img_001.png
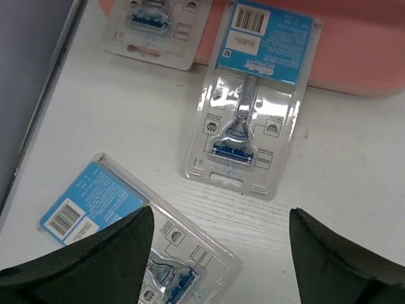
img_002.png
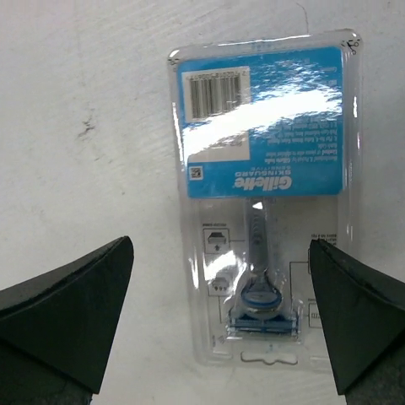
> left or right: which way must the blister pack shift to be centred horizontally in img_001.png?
left
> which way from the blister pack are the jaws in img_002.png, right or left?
left
